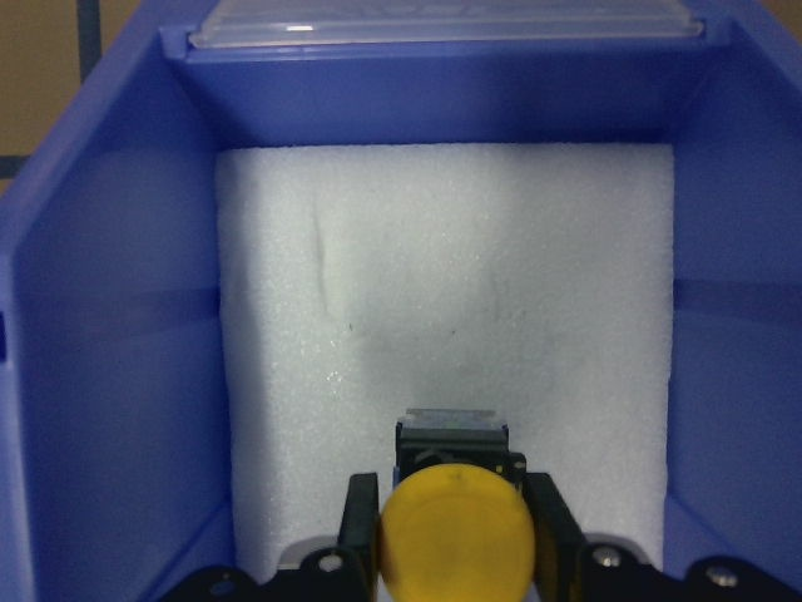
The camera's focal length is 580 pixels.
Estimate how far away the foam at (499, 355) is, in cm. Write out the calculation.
Actual size: about 16.9 cm
Edge pixels: (226, 365), (669, 349)
Size in the image = sqrt((669 - 226)^2 + (365 - 349)^2) = 443 px
Distance = focal length * actual size / size in the image = 580 * 16.9 / 443 = 22.1 cm
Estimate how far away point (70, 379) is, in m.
0.134
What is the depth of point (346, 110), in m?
0.203
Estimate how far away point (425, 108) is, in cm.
20.1
